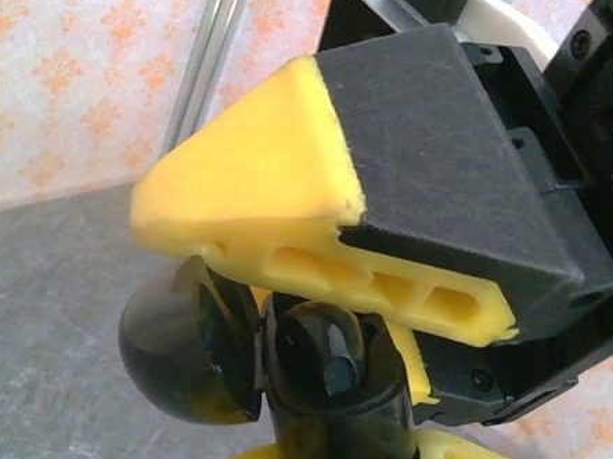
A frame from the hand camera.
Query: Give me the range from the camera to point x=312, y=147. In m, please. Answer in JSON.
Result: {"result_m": 0.080}
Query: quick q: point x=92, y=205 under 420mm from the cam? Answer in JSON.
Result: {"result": false}
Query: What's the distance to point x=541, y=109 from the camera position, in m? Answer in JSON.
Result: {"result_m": 0.110}
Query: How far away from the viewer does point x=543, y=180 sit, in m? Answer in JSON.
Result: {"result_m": 0.095}
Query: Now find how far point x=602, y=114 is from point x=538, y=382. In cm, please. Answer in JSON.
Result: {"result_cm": 5.7}
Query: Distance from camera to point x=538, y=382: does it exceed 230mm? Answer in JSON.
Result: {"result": false}
